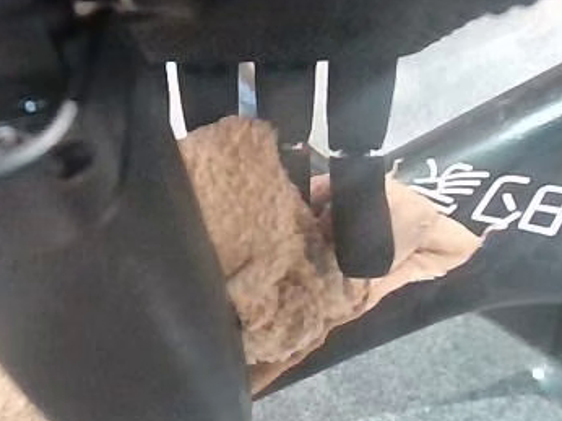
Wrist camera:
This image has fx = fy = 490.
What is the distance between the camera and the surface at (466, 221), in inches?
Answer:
6.9
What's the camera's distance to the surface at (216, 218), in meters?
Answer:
0.095
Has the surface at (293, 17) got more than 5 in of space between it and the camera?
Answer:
no
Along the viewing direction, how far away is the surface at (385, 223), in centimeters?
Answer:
11.2
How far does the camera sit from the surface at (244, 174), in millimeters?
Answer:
100
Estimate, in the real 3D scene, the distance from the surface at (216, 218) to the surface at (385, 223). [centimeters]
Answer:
4.0
